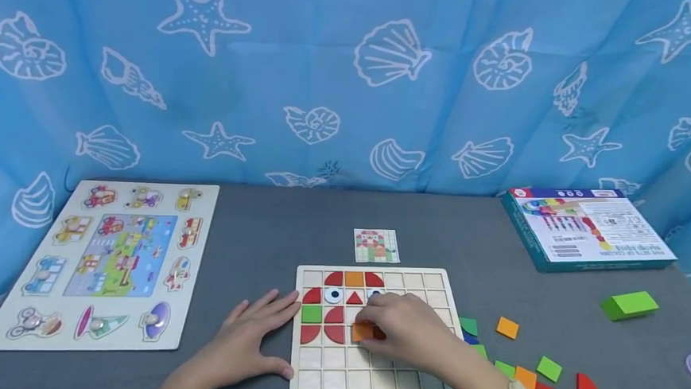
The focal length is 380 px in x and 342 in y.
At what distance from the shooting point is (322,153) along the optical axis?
63.2 centimetres

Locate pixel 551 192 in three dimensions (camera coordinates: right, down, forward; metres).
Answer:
(0.374, -0.005, 0.687)

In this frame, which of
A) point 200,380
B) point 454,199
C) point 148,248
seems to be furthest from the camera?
point 454,199

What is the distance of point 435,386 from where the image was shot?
446 mm

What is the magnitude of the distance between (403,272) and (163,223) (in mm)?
380

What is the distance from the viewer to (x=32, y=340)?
0.45m

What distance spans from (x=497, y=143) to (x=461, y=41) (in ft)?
0.65

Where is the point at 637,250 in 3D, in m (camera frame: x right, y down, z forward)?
(0.459, 0.097, 0.594)

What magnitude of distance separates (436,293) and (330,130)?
0.31 m

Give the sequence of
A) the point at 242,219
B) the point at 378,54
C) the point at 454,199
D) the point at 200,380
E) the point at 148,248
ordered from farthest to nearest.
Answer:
the point at 454,199 > the point at 242,219 > the point at 148,248 > the point at 378,54 > the point at 200,380

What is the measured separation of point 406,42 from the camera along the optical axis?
0.48m

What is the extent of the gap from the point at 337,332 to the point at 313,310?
0.145ft

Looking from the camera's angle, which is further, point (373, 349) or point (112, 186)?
point (112, 186)

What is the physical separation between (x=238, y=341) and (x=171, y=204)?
1.014 ft

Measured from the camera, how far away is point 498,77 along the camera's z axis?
51.8cm

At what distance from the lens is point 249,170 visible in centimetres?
65.7

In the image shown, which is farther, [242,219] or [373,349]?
[242,219]

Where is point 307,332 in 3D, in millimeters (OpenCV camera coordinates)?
(-49, 198, 483)

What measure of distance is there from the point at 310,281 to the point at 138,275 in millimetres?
240

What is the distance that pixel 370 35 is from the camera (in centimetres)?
46.5

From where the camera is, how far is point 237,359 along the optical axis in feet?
1.32

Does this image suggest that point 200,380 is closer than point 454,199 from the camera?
Yes

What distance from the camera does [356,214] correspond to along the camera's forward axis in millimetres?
644
